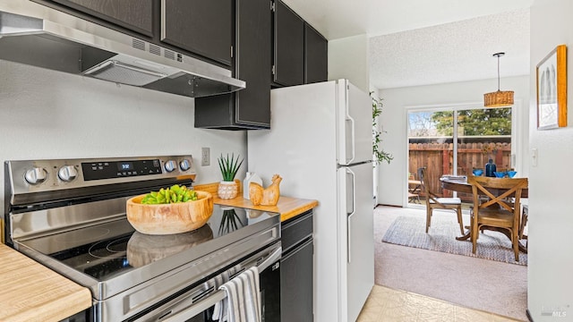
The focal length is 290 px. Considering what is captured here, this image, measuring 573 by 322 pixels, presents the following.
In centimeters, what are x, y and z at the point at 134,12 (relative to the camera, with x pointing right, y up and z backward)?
(-58, 57, -111)

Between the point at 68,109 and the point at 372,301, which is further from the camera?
the point at 372,301

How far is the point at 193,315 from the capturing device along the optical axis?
0.92m

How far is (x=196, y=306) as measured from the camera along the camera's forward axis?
927mm

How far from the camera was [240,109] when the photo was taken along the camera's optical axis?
166 centimetres

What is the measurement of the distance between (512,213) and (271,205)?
3191 millimetres

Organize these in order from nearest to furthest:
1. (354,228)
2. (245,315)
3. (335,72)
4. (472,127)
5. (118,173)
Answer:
1. (245,315)
2. (118,173)
3. (354,228)
4. (335,72)
5. (472,127)

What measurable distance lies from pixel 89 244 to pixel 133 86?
0.82 meters

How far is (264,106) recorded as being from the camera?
1.84 metres

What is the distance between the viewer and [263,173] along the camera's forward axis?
2.04m

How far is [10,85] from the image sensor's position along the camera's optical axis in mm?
1066

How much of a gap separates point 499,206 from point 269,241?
11.9 feet

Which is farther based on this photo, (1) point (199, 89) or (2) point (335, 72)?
(2) point (335, 72)

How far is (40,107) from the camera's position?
1.14m

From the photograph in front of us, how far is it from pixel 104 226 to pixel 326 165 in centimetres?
118

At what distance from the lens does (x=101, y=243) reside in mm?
997

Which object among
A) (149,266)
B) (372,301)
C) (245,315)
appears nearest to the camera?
(149,266)

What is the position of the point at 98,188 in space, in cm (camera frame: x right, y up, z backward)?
(-83, -12, -127)

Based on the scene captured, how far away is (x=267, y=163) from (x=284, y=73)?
660 millimetres

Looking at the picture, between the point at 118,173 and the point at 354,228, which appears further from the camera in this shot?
the point at 354,228

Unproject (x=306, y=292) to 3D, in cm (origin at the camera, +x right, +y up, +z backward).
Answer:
(12, -76, -165)

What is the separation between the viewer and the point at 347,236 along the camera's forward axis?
1774mm

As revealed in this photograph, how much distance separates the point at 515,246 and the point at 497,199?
1.69ft
